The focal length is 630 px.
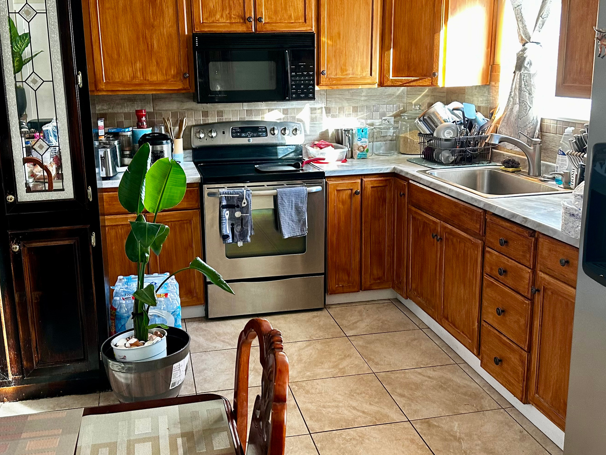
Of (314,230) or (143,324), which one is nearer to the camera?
(143,324)

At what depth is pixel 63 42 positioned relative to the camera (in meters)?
2.69

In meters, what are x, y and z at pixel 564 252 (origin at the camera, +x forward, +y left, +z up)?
(2.41, -0.98, -0.09)

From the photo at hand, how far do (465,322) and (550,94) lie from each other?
142 centimetres

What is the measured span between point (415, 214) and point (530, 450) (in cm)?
155

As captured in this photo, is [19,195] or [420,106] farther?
[420,106]

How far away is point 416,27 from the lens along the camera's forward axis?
400 cm

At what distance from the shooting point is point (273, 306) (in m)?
4.01

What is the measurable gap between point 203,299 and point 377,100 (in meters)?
1.91

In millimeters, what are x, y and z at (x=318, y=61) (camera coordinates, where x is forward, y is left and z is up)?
(4120, -102, 1097)

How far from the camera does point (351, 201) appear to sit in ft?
13.1

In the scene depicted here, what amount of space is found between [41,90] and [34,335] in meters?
1.16

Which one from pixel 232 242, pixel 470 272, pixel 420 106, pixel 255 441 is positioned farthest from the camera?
pixel 420 106

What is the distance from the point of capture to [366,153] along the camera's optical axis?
4.40 meters

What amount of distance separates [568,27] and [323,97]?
2.03 metres

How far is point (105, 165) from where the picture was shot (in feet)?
11.9

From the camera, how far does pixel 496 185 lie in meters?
3.79

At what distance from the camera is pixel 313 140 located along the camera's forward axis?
14.9 ft

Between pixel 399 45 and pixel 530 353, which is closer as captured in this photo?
pixel 530 353

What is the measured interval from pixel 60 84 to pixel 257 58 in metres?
1.54

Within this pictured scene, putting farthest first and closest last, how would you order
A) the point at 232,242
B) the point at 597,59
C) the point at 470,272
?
1. the point at 232,242
2. the point at 470,272
3. the point at 597,59

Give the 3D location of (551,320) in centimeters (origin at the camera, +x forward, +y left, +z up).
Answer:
(254, -98, -37)

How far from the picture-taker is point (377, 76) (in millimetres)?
4226
